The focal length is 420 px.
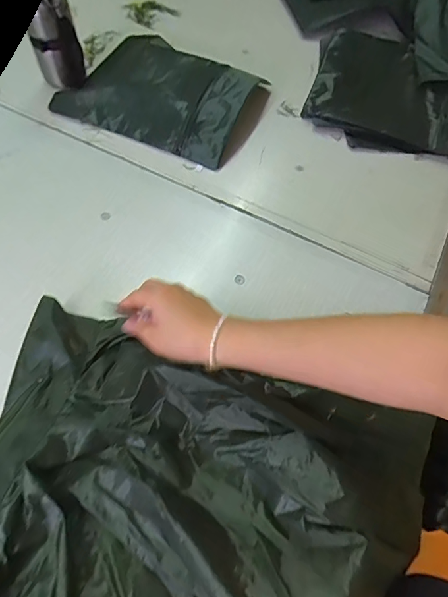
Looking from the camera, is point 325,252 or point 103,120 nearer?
point 325,252

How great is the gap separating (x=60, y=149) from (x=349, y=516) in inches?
25.52

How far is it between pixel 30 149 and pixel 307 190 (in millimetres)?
451

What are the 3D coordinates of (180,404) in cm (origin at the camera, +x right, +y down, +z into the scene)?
(-4.8, 11.8, 46.8)

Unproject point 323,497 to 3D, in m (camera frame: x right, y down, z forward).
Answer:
(0.093, 0.188, 0.394)

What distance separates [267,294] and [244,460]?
22.2 cm

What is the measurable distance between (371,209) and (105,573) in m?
0.59

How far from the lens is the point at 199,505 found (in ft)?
1.40

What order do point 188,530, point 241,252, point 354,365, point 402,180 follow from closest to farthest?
point 354,365
point 188,530
point 241,252
point 402,180

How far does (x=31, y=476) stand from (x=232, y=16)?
0.89 m

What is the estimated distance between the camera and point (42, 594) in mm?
398

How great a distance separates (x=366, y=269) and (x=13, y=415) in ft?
1.58

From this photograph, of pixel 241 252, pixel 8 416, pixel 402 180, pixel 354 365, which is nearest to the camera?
pixel 354 365

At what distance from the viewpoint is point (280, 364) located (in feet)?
1.21

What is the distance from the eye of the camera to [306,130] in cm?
71.1

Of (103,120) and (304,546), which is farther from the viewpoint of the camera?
(103,120)

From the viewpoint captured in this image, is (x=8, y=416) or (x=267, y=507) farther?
(x=8, y=416)

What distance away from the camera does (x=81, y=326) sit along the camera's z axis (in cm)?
51.9

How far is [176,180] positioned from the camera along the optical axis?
661 millimetres

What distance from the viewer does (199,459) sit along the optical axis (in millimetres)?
456

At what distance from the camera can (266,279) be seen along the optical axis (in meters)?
0.57

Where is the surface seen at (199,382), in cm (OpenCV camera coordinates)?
(-2.6, 9.0, 44.6)

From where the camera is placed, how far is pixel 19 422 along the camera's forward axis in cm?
44.1
